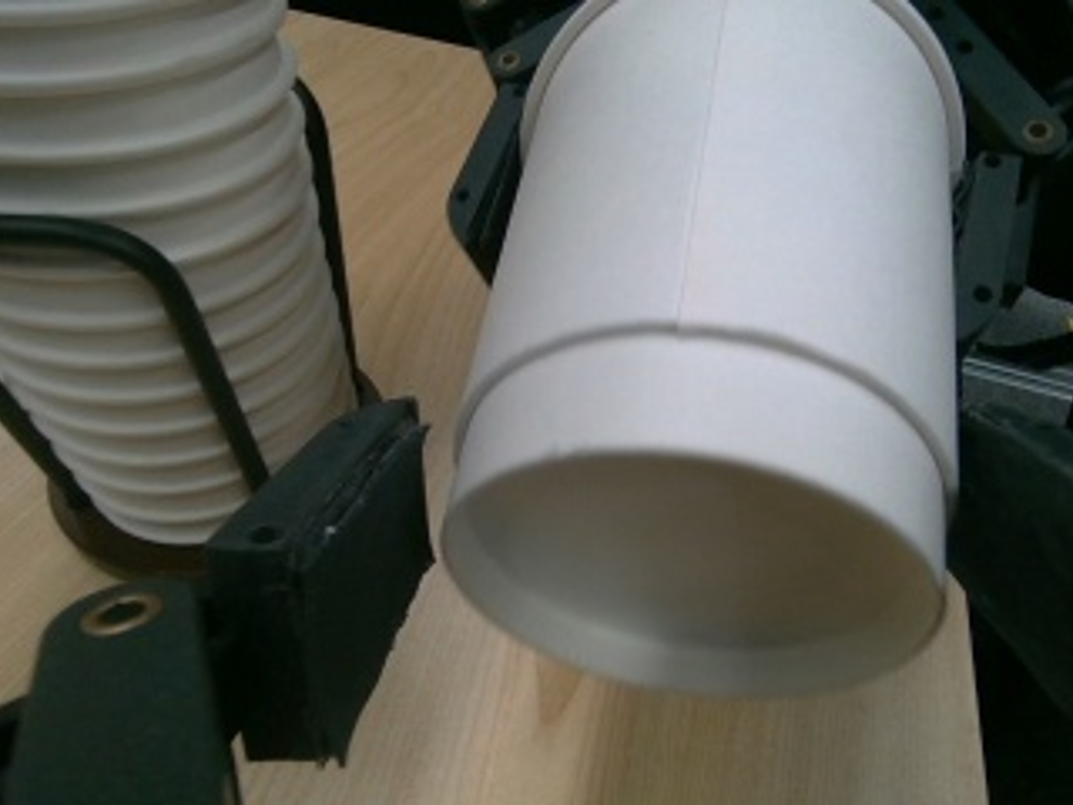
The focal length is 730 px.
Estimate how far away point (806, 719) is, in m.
0.22
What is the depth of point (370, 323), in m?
0.32
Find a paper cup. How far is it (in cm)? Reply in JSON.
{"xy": [709, 477], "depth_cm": 6.4}
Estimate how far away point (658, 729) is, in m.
0.21
